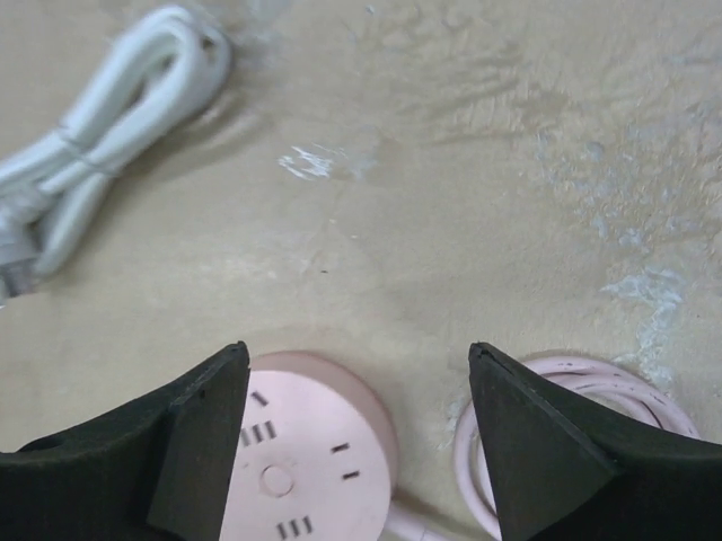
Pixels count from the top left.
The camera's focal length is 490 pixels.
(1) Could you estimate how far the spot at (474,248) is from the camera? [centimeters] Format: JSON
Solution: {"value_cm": 21.7}
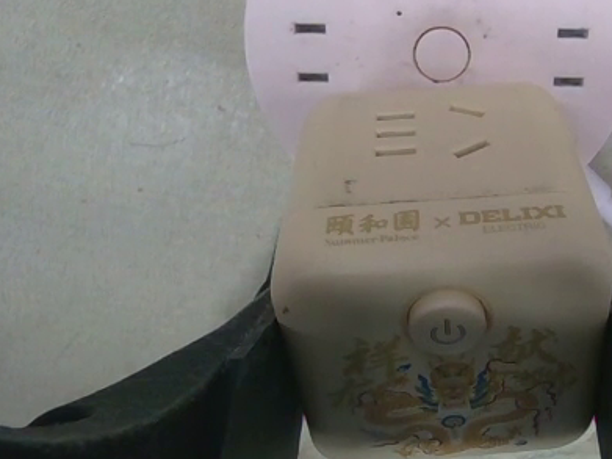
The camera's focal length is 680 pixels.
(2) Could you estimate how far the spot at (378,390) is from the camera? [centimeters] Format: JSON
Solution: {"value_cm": 12.1}
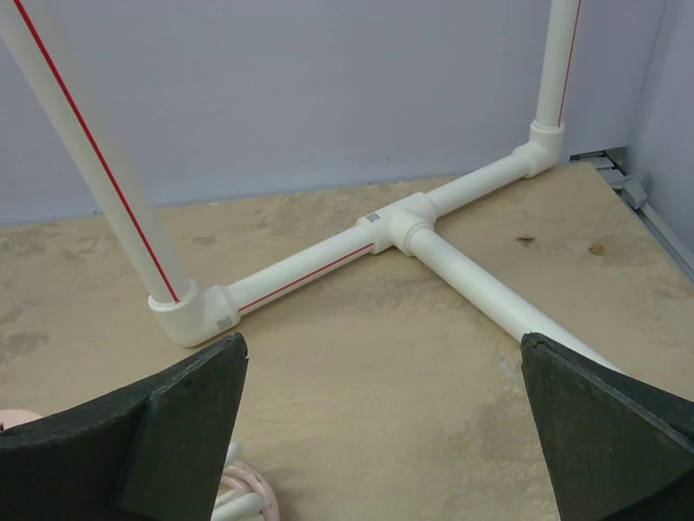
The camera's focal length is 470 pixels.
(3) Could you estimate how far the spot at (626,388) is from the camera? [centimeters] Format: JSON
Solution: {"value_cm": 9.3}
